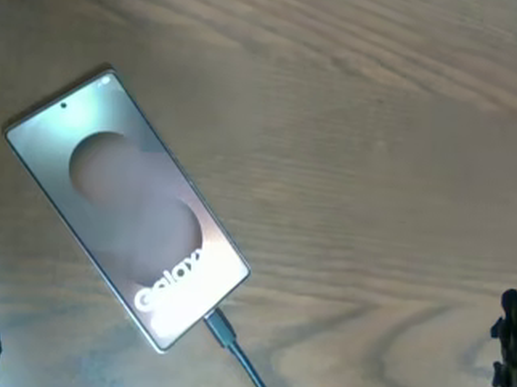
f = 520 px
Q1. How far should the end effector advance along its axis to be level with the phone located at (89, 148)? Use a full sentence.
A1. The forward offset of the phone located at (89, 148) from the gripper's fingertips along the gripper's pointing direction is 0.213 m.

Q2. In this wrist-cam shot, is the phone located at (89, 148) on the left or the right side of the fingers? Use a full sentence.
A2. Relative to the gripper, the phone located at (89, 148) is on the left.

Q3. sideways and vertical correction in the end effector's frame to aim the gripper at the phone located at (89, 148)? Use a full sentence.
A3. In the gripper's frame, pointing the fingers straight at the phone located at (89, 148) calls for a shift of 0.103 m left and 0.077 m down.

